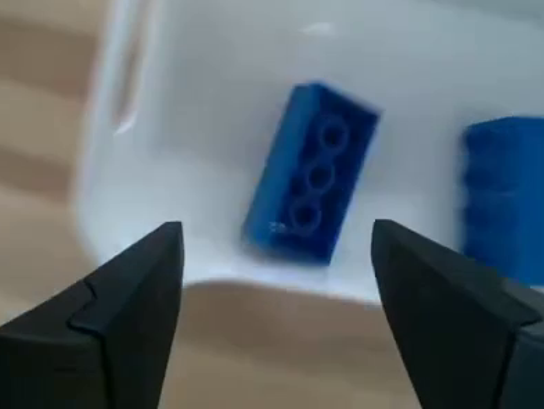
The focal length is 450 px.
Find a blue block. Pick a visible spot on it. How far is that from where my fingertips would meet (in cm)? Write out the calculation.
Where the fingertips would meet: at (282, 238), depth ≈ 10.9 cm
Blue block: at (328, 125), depth ≈ 17.7 cm
Ahead = object depth − fingertip depth = 17.7 − 10.9 = 6.8 cm
Right of the fingertips ≈ 2.5 cm
Down from the fingertips ≈ -3.3 cm
Distance = √(ahead² + right² + down²) = √(6.8² + 2.5² + (-3.3)²) = 8.0 cm
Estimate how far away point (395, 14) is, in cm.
21.0
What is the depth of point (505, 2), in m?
0.20
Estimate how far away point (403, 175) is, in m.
0.21
